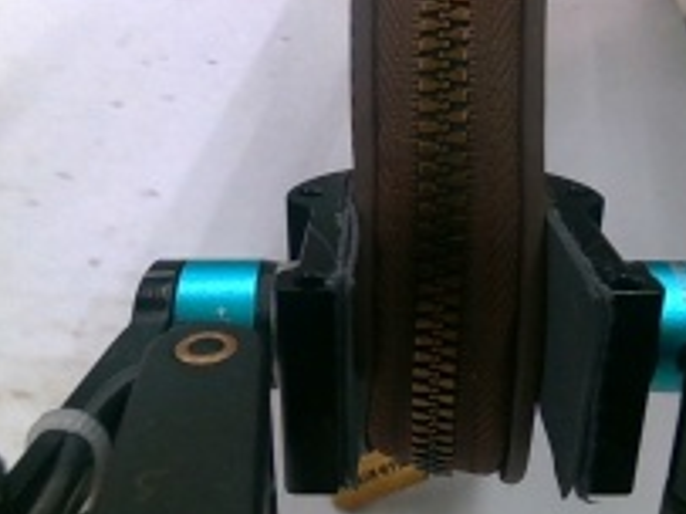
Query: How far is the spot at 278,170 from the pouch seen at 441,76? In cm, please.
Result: It comes to 16.0 centimeters.
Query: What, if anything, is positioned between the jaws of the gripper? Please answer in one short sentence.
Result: A brown item with a metal zipper is between the jaws.
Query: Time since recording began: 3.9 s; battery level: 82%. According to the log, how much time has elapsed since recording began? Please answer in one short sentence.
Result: The elapsed time since recording began is 3.9 s.
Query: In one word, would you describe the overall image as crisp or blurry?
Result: Blurry
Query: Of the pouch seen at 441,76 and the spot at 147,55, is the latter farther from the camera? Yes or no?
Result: yes
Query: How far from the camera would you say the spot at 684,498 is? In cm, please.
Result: Depth: 7.6 centimeters.
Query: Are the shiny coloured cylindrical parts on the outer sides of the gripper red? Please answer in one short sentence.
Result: No, they are bright turquoise blue.
